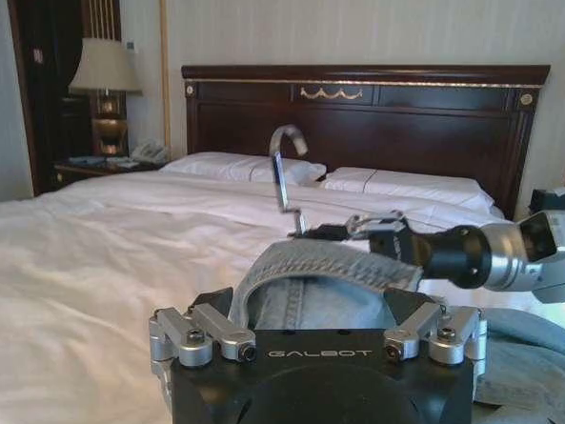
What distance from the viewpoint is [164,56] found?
2483 millimetres

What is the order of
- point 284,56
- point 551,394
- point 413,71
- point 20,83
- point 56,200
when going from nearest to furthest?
point 551,394
point 56,200
point 413,71
point 284,56
point 20,83

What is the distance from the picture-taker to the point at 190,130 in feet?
8.034

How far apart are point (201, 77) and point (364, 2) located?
3.420 ft

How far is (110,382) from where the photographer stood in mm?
502

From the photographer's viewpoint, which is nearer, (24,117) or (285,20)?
(285,20)

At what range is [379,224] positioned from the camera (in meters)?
0.383

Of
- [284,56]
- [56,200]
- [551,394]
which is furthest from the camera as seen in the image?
[284,56]

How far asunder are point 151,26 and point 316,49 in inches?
46.99

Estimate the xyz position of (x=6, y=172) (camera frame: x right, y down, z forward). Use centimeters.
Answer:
(-235.6, -33.3, 321.4)

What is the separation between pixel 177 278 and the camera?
0.775 metres

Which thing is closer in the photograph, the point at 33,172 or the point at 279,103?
the point at 279,103

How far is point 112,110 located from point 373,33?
5.636ft

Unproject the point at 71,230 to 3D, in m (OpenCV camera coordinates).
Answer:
(-0.611, 0.052, 1.094)

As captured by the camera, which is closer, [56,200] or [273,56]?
[56,200]

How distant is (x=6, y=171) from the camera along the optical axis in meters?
3.213

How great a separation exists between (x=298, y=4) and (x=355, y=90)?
577mm

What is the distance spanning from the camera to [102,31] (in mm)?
2648

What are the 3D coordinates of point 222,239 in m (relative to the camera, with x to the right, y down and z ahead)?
(-0.161, 0.074, 1.014)

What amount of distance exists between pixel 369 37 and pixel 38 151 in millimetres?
2973

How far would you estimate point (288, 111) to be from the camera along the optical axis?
2.160 meters

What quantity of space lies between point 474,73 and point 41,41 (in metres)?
3.343

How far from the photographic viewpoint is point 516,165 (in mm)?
1740
